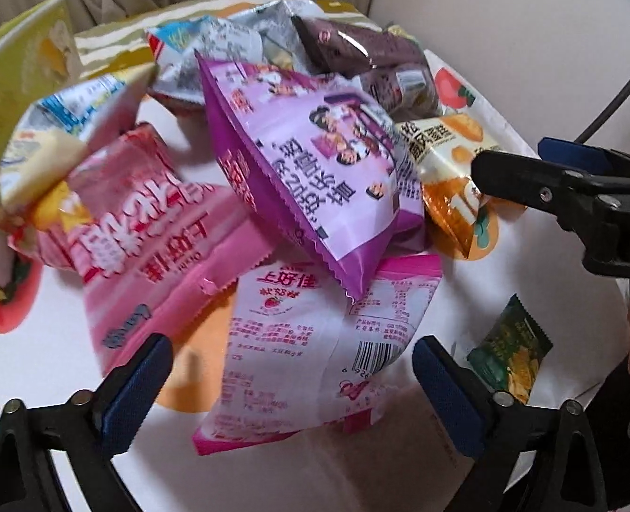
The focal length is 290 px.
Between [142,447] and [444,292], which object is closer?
[142,447]

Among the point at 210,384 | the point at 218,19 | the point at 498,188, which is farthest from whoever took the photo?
the point at 218,19

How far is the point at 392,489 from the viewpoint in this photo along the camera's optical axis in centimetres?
10.3

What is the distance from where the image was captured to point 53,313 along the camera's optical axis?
0.117 m

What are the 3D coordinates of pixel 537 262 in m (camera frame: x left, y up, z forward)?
(-0.175, -0.005, 0.179)

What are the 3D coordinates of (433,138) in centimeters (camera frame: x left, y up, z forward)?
(-6.8, 6.5, 14.5)

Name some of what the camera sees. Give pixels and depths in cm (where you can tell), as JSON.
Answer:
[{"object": "purple packet", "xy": [318, 165]}, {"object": "small green packet", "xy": [511, 349], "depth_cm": 13.3}, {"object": "pale pink strawberry packet", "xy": [318, 344]}, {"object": "white fruit-print cloth", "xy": [58, 391]}]

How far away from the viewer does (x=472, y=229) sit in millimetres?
135

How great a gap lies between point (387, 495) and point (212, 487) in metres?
0.083

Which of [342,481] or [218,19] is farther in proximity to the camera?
[218,19]

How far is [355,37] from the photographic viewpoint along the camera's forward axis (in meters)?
0.167

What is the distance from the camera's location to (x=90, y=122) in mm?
103

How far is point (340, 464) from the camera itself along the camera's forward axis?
10.8cm

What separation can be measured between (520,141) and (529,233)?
73mm

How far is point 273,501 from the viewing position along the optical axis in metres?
0.097

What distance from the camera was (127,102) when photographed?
0.382ft

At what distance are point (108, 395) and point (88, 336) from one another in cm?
8.7

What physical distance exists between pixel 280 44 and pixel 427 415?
0.275 metres
